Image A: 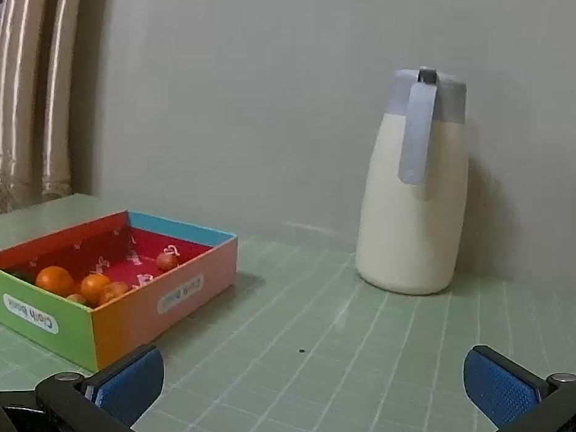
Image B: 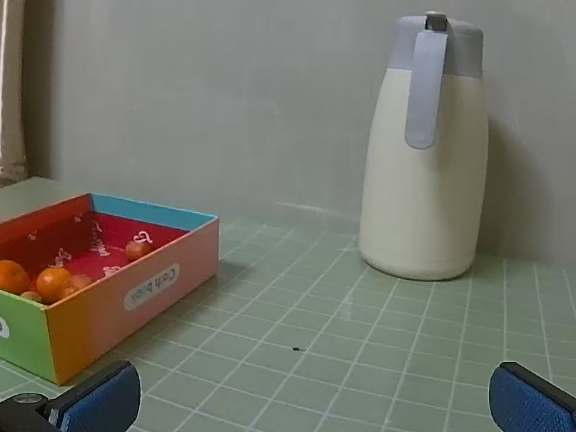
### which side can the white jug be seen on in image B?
right

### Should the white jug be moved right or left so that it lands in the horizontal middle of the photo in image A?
left

